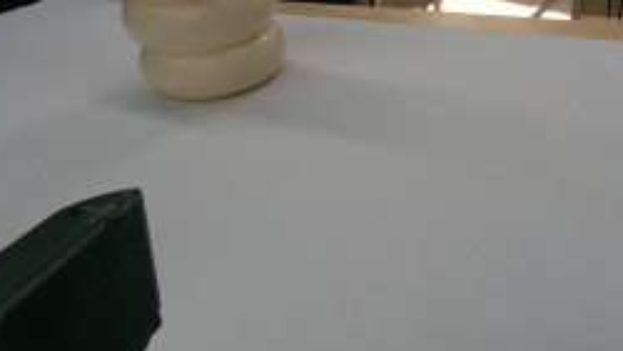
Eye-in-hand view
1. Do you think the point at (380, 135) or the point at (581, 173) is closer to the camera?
point at (581, 173)
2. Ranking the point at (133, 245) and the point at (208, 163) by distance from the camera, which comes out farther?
point at (208, 163)
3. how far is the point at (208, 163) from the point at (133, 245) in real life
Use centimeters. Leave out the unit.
22.3
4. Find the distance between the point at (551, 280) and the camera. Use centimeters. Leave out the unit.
18.7
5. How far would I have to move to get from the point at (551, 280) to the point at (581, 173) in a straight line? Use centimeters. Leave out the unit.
7.7
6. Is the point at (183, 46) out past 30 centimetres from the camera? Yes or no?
yes
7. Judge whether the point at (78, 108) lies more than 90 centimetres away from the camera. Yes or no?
no
